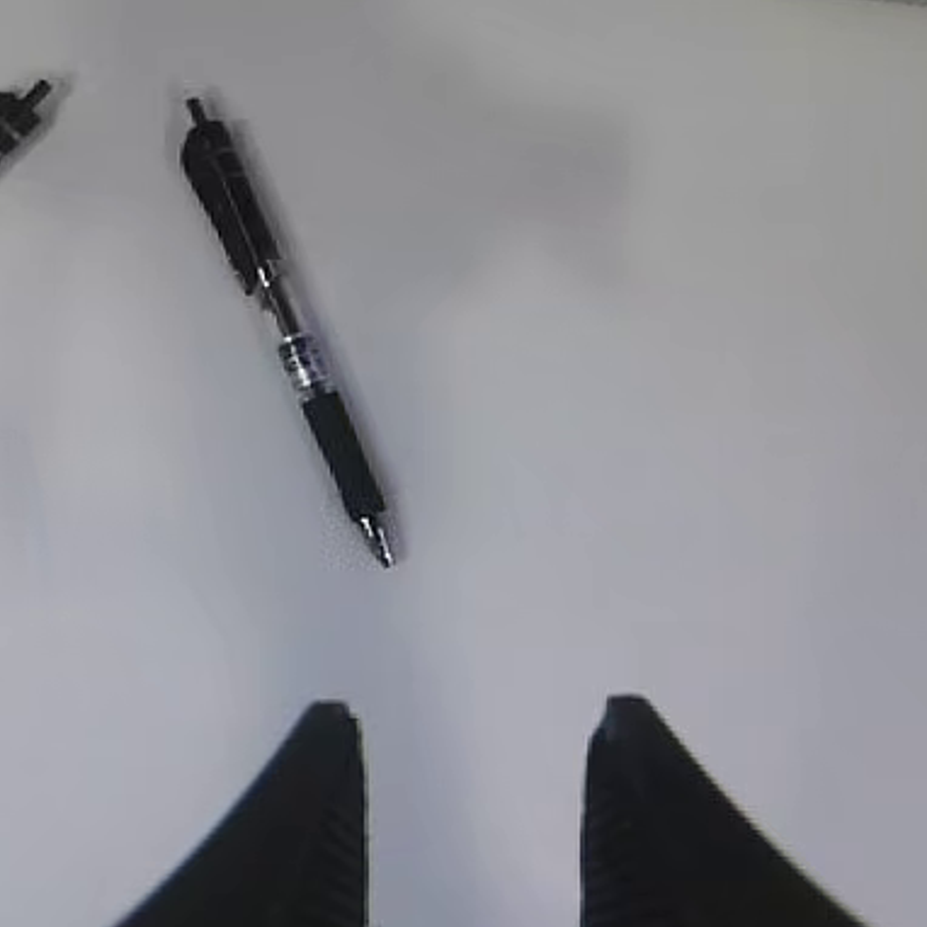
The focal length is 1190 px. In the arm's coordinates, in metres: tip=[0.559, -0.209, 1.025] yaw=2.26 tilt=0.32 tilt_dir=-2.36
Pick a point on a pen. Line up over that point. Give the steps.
Pen: at (214, 166)
Where the gripper would land: (477, 488)
Gap right in the image ≈ -0.074 m
Gap up in the image ≈ 0.094 m
Image right, in the arm's axes = (cos(yaw), sin(yaw)) = (cos(2.26), sin(2.26)) = (-0.636, 0.772)
Image up, in the arm's axes = (-sin(yaw), cos(yaw)) = (-0.772, -0.636)
Move = gap right × image right + gap up × image up = -0.074 × (-0.636, 0.772) + 0.094 × (-0.772, -0.636) = (-0.026, -0.117) m
Goal = tip + move = (0.559, -0.209) + (-0.026, -0.117) = (0.533, -0.326) m
Length of the move = √((-0.026)² + (-0.117)²) = 0.120 m
Lined up before the move (within 0.02 m)? 0.120 ≥ 0.02, so no
